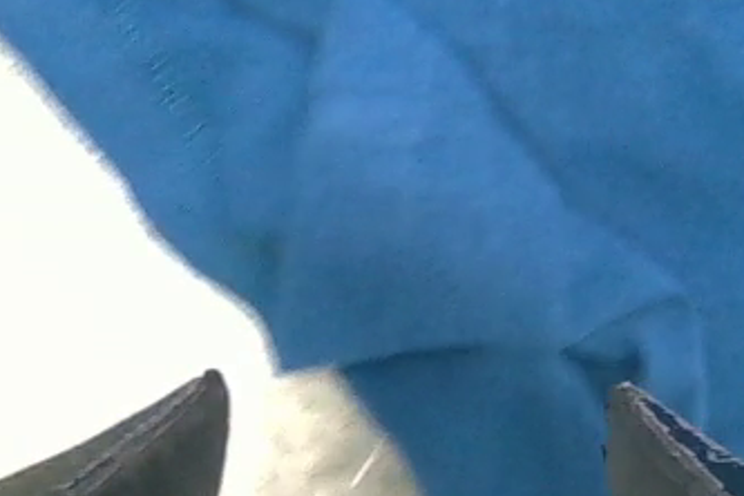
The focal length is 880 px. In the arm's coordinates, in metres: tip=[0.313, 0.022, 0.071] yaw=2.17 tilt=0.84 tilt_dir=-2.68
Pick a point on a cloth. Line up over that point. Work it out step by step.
Cloth: pixel (552, 79)
Where the gripper would land: (386, 359)
Error right in the picture ≈ 0.038 m
Error up in the picture ≈ 0.067 m
Picture right, in the arm's axes = (cos(yaw), sin(yaw)) = (cos(2.17), sin(2.17)) = (-0.564, 0.826)
Picture up, in the arm's axes = (-sin(yaw), cos(yaw)) = (-0.826, -0.564)
Move = error right · picture right + error up · picture up = 0.038 · (-0.564, 0.826) + 0.067 · (-0.826, -0.564) = (-0.077, -0.006) m
Target = tip + move = (0.313, 0.022) + (-0.077, -0.006) = (0.236, 0.016) m
Distance to move = √((-0.077)² + (-0.006)²) = 0.077 m
Lined up before moving (within 0.02 m)? 0.077 ≥ 0.02, so no
